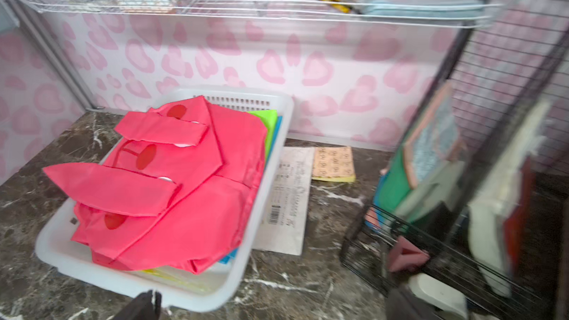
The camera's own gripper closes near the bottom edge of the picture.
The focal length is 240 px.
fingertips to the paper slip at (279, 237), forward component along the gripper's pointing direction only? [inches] 9in forward.
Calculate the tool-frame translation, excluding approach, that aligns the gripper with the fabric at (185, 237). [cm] It's 10cm to the left and 10cm down.
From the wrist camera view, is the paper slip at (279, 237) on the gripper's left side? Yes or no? no
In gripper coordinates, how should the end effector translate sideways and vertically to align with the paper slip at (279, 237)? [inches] It's 1in to the right and 6in down.
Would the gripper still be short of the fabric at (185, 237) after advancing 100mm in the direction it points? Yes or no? yes
